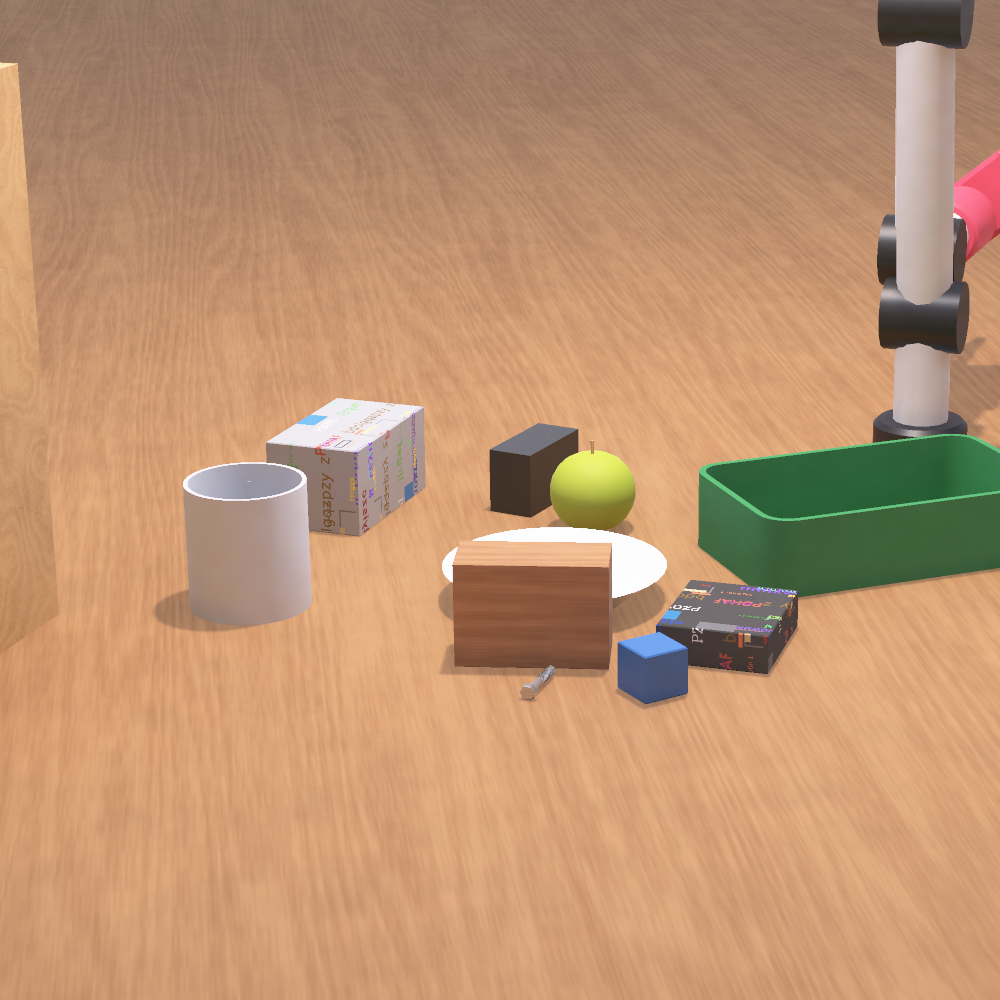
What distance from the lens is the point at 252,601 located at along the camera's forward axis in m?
1.717

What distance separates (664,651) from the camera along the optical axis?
1581mm

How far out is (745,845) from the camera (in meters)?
1.397

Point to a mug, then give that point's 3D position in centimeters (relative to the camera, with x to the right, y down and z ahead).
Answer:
(247, 543), at (-16.8, 2.9, 170.4)

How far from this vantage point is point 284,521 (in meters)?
1.711

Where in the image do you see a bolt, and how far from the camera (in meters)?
(536, 684), 1.599 meters

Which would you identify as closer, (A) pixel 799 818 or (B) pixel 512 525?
(A) pixel 799 818

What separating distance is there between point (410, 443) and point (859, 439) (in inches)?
15.30

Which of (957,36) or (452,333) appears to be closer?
(957,36)

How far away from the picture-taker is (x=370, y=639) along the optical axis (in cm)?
169.4

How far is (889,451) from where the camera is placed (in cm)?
190.3

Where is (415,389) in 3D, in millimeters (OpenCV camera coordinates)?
(-74, -97, 2259)

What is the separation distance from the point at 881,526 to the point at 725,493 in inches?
4.44

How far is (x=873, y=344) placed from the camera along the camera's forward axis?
2378 mm

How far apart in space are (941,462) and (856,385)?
336mm

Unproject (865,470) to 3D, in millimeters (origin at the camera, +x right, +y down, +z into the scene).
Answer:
(271, -22, 1901)

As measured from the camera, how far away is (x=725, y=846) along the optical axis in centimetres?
139.6

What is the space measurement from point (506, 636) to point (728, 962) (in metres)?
0.405

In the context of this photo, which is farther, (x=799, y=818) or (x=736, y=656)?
(x=736, y=656)
